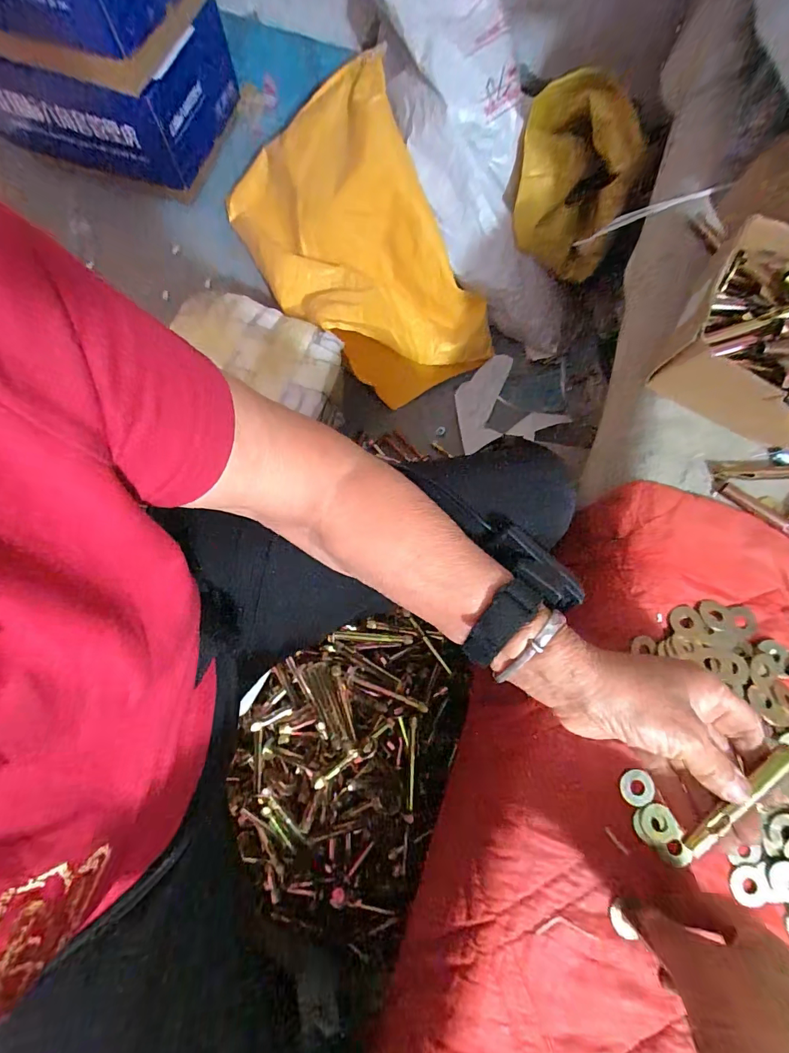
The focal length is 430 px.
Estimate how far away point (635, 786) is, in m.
0.308
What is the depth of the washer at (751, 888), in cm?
29.4
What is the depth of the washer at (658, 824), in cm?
30.4
